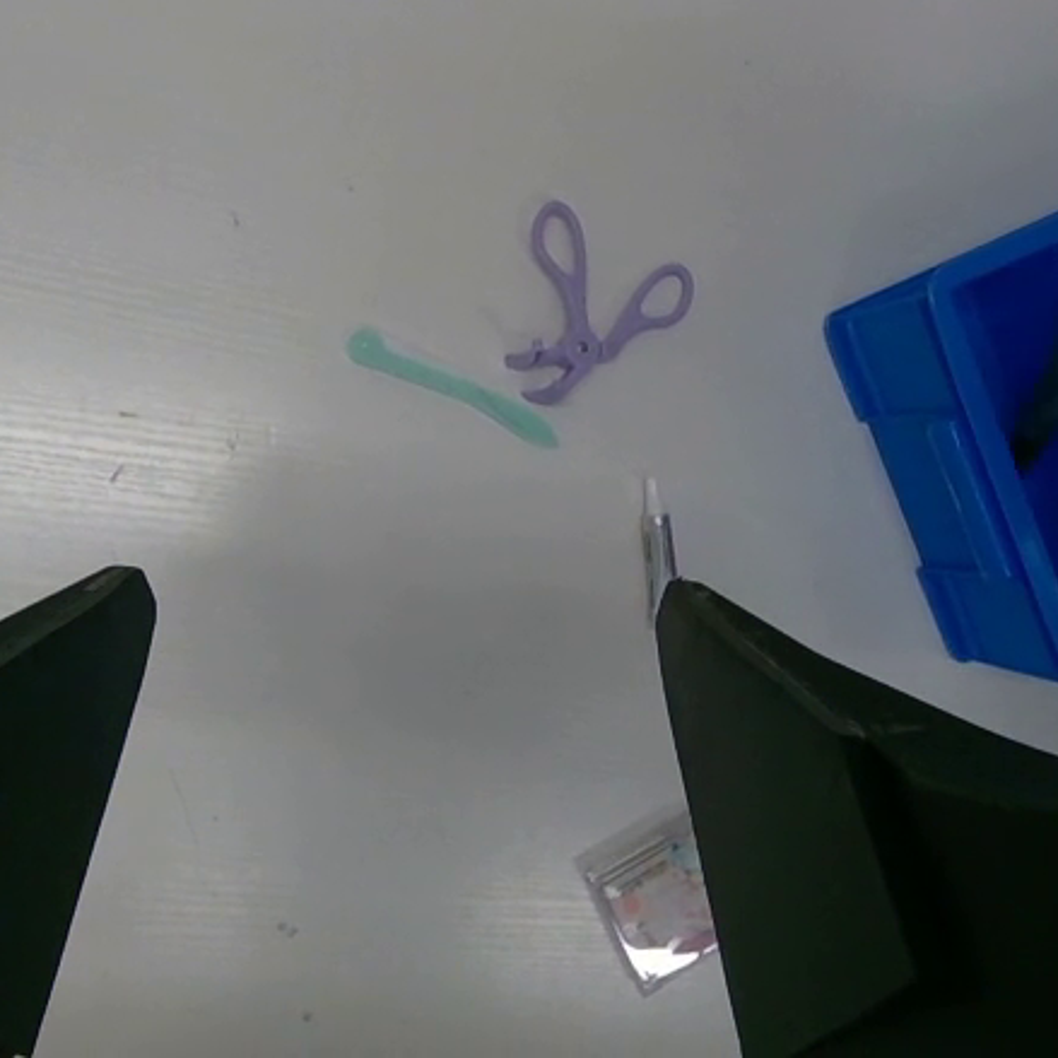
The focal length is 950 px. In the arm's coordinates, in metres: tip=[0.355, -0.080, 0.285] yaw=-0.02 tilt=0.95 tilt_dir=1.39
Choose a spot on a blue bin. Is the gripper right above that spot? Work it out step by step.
Blue bin: at (1049, 577)
Going straight down, the gripper lands at: (293, 557)
Gap right in the picture ≈ 0.306 m
Gap up in the picture ≈ -0.006 m
Picture right, in the arm's axes = (cos(yaw), sin(yaw)) = (cos(-0.02), sin(-0.02)) = (1.000, -0.020)
Picture up, in the arm's axes = (-sin(yaw), cos(yaw)) = (0.020, 1.000)
Move = gap right × picture right + gap up × picture up = 0.306 × (1.000, -0.020) + (-0.006) × (0.020, 1.000) = (0.306, -0.012) m
Goal = tip + move = (0.355, -0.080) + (0.306, -0.012) = (0.661, -0.092) m
Length of the move = √(0.306² + (-0.012)²) = 0.306 m
Lined up (within 0.02 m)? 0.306 ≥ 0.02, so no
